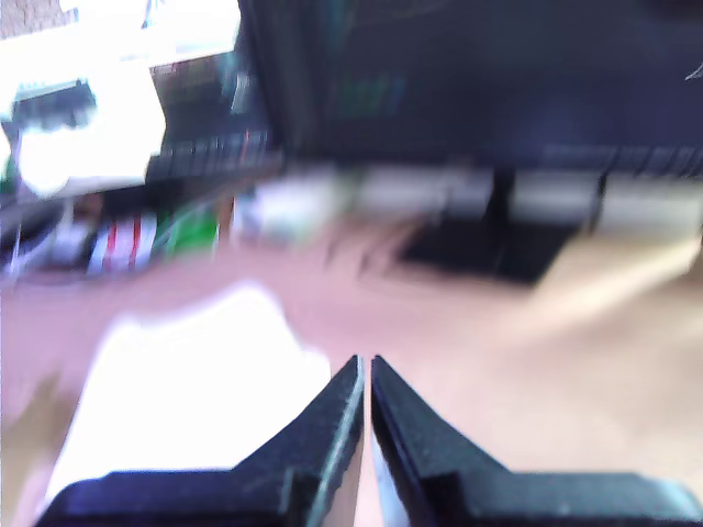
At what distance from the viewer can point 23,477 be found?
0.388 metres

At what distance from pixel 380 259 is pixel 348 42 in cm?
24.4

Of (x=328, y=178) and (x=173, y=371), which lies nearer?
(x=173, y=371)

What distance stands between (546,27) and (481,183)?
265 millimetres

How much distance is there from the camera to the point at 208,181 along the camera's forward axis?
2.585ft

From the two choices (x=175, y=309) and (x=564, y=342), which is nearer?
(x=564, y=342)

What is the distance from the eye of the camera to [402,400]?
0.338 feet

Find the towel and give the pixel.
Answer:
(188, 384)

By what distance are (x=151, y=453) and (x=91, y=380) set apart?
0.484ft

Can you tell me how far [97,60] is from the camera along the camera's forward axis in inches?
28.27

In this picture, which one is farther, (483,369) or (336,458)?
(483,369)

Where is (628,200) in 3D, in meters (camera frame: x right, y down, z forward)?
(0.305, -0.075, 0.565)

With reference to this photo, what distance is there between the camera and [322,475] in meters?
0.074

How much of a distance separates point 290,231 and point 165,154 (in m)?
0.250

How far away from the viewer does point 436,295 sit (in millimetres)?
495

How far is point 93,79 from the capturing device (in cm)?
73.2

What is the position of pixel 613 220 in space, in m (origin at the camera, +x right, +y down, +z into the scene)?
(0.286, -0.052, 0.562)

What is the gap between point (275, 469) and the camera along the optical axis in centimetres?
7.8
